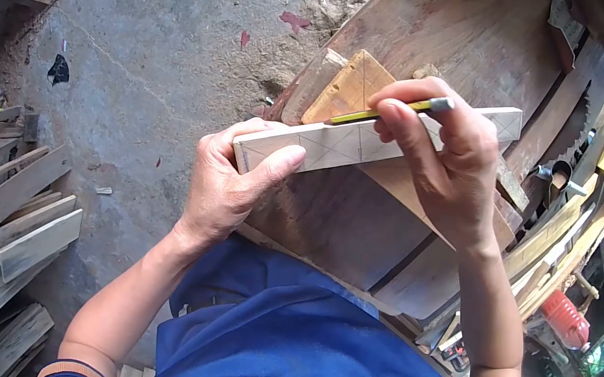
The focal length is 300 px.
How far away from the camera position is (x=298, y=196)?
1.100 feet

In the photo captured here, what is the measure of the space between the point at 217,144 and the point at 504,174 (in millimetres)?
373

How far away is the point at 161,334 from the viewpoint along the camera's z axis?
0.910ft

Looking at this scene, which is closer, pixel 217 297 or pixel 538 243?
pixel 217 297

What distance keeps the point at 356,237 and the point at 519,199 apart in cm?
28.2

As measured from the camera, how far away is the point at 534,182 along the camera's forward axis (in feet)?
1.308

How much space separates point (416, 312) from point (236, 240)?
1.172ft

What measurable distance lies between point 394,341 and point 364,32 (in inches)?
11.99

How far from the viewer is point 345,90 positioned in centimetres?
23.5

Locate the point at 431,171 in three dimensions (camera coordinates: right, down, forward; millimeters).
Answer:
(77, -10, 167)

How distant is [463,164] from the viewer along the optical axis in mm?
154

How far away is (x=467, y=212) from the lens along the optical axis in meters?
0.167

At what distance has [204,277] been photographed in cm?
32.4

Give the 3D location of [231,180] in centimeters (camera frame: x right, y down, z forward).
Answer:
(-5.5, -0.6, 22.7)

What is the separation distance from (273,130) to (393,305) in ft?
1.242

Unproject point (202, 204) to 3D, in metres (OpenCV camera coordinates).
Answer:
(-0.079, 0.012, 0.227)

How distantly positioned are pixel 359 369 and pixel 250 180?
0.525 feet

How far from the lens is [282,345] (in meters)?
0.179

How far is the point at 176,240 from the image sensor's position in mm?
236
